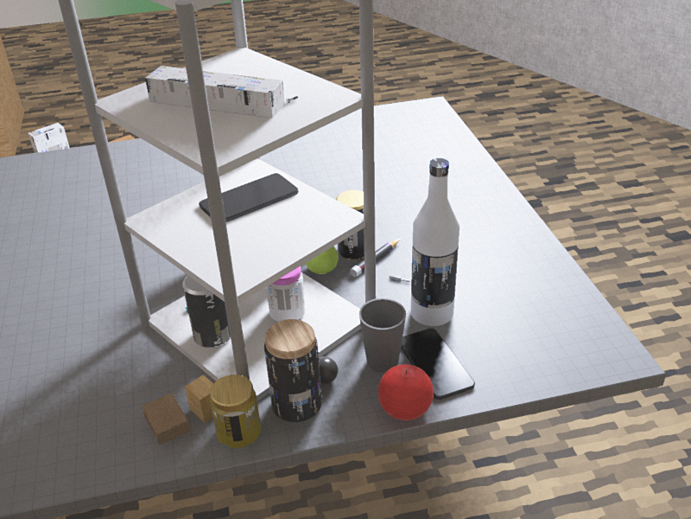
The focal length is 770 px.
Q1. Guess how far the block at pixel <199, 398> is from the lens. Tell me briefly.
A1. Somewhere near 1138 mm.

Q2. What's the camera depth reading for point <84, 435>? Tell me briefly.
A2. Depth: 1154 mm.

Q3. Give me the depth of the jar at pixel <293, 370>. Tell me briefly.
A3. That's 1088 mm.

Q4. Is the bottle at pixel <434, 252> farther from the camera than point <33, 261>, or is it the other way around? Tell me briefly.
A4. Point <33, 261>, by depth.

